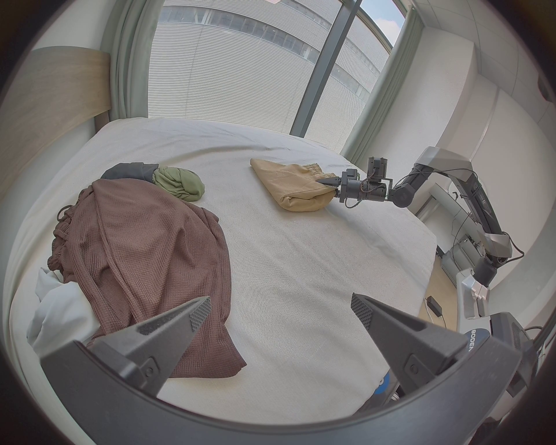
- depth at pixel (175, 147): 0.449 meters.
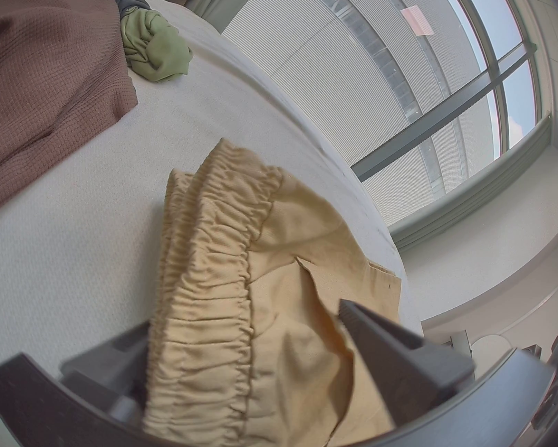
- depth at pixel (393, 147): 1.154 meters.
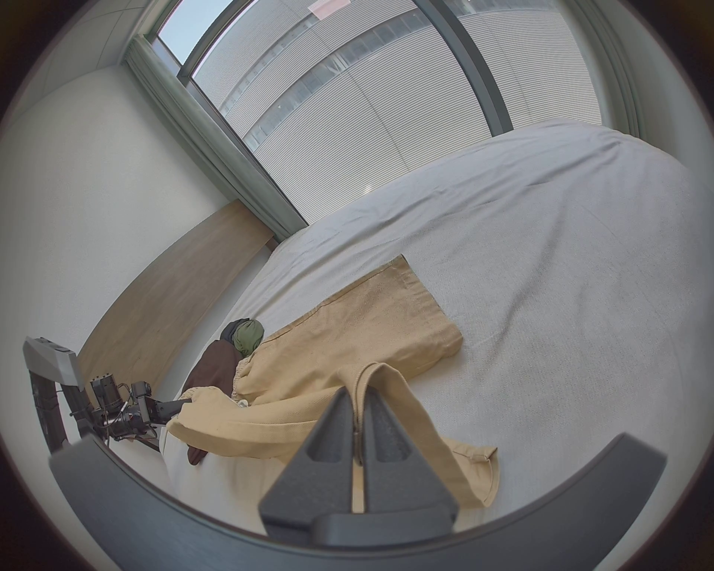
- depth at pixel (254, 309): 0.685 meters.
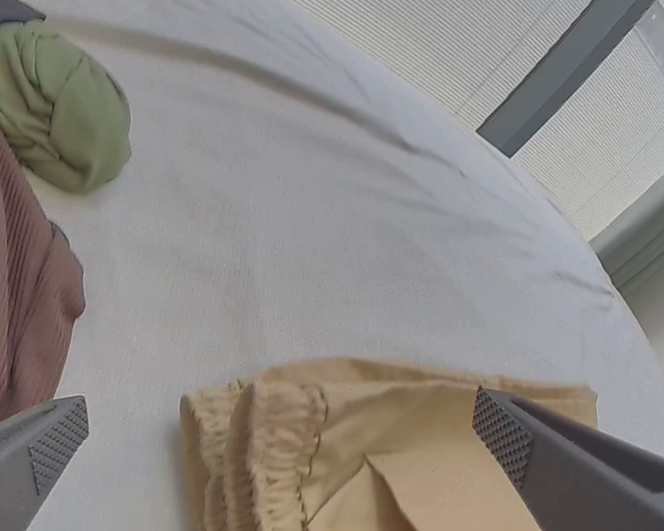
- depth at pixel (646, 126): 1.362 meters.
